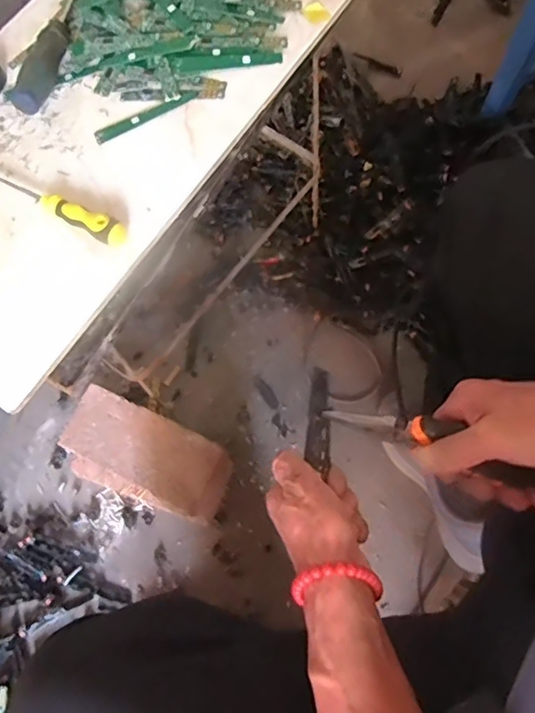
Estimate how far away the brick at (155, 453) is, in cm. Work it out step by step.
Opposite edges: (67, 422), (224, 496)
Actual size ~ 25.4 cm
Size in the image = sqrt((224 - 67)**2 + (496 - 422)**2) = 174 px
Focal length ~ 560 px
Distance = focal length * actual size / size in the image = 560 * 25.4 / 174 = 81.7 cm
